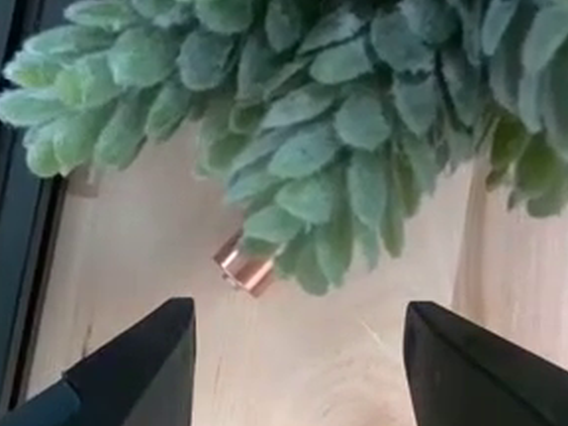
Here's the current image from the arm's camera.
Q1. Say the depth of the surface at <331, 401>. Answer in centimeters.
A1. about 14.8 cm

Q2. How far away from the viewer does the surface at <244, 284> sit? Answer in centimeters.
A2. about 14.6 cm

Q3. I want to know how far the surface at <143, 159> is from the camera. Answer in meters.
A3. about 0.149 m

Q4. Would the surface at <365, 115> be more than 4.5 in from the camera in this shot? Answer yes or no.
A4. no

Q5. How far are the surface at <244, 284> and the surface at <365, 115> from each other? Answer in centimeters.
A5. about 8.2 cm

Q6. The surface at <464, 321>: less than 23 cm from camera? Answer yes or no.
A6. yes

